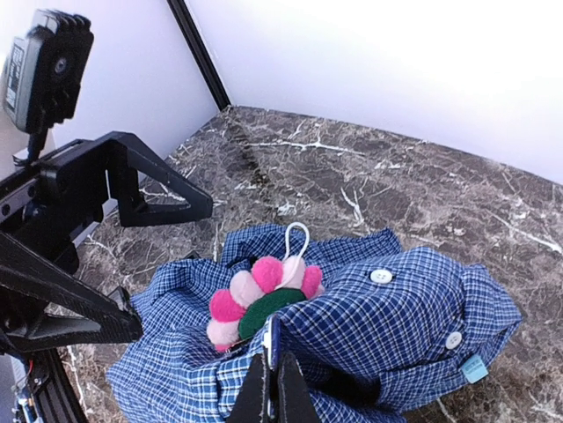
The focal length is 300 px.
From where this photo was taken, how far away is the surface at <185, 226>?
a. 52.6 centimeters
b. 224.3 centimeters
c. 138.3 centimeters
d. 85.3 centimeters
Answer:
a.
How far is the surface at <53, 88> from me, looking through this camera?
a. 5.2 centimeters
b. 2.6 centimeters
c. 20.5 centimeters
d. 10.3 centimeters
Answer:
d.
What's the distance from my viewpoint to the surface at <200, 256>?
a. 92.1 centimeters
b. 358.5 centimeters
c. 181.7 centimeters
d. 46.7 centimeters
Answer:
d.
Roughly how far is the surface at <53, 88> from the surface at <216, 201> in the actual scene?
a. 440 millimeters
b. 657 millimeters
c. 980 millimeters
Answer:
a.
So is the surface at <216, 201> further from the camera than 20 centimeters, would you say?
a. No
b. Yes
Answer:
b.
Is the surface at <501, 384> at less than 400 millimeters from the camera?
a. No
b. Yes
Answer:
b.
